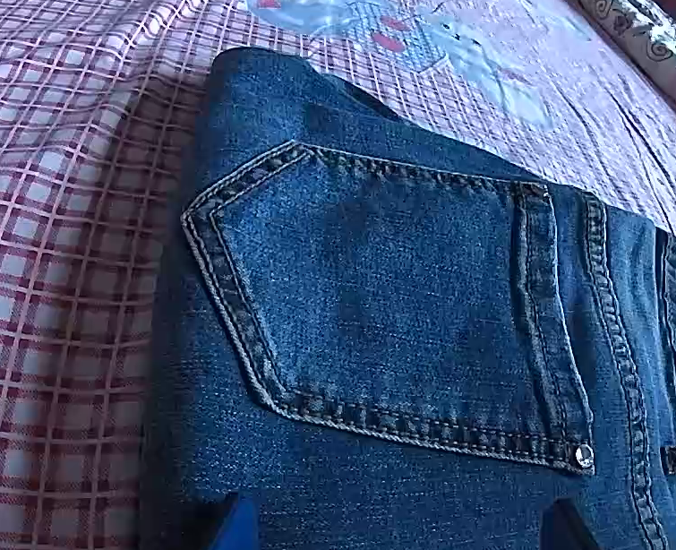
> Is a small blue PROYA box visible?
no
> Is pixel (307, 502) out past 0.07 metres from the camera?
yes
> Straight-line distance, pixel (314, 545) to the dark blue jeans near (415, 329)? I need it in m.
about 0.075 metres
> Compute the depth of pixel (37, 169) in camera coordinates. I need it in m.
about 0.177 metres
